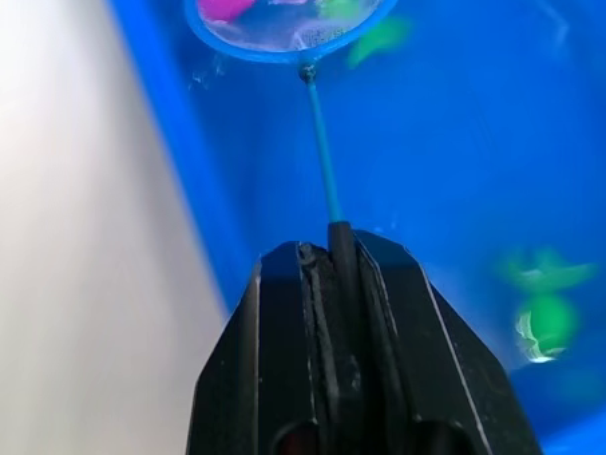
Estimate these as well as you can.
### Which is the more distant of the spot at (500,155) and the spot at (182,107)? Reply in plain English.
The spot at (500,155) is further.

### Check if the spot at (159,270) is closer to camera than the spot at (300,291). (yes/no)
no

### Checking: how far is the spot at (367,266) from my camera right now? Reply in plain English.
It's about 3.0 inches away.

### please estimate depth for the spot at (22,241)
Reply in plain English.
Depth: 7.4 inches.

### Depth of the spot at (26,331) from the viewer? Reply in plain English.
That's 7.0 inches.

